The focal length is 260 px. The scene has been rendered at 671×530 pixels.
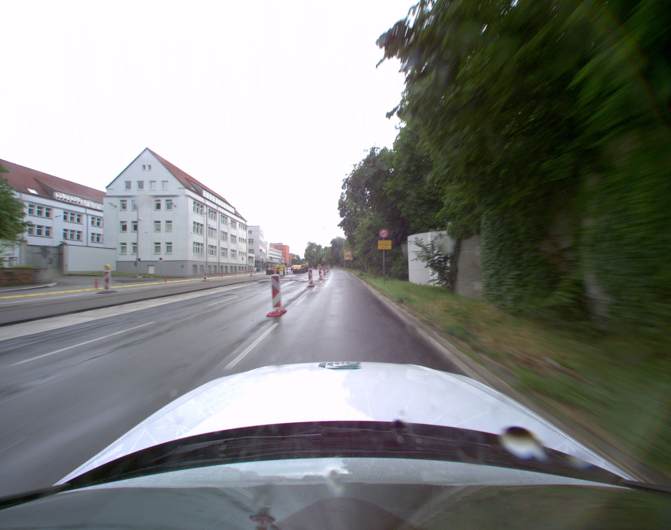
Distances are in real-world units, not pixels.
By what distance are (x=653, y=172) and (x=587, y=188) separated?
1.36m

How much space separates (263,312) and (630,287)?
8323 millimetres

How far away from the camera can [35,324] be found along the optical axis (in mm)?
7370

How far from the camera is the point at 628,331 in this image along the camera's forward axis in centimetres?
415

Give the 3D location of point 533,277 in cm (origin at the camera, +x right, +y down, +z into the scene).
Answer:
(565, 36, 738)

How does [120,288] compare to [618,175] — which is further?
[120,288]

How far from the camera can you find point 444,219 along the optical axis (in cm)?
2107

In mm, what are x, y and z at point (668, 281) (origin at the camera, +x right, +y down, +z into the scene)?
(4827, 234, 3739)

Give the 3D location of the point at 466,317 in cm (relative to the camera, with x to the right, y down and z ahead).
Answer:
(314, 125, 620)

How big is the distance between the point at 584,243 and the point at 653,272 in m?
1.36

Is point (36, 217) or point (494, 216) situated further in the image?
point (36, 217)

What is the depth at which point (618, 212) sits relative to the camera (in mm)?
4286

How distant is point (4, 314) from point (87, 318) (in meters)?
2.61

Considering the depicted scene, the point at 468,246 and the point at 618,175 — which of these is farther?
the point at 468,246

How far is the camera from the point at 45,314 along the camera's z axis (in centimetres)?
828

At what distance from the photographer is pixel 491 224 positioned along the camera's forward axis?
29.3 feet

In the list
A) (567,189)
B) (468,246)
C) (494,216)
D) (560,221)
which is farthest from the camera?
(468,246)

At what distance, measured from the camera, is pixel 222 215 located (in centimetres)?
5994

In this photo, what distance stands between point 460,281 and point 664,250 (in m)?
9.69

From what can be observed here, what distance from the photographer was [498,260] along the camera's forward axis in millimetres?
8575

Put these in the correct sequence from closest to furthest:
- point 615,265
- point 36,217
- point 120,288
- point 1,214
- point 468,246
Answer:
point 615,265 < point 468,246 < point 120,288 < point 1,214 < point 36,217

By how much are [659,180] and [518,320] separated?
131 inches

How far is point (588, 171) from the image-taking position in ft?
16.2
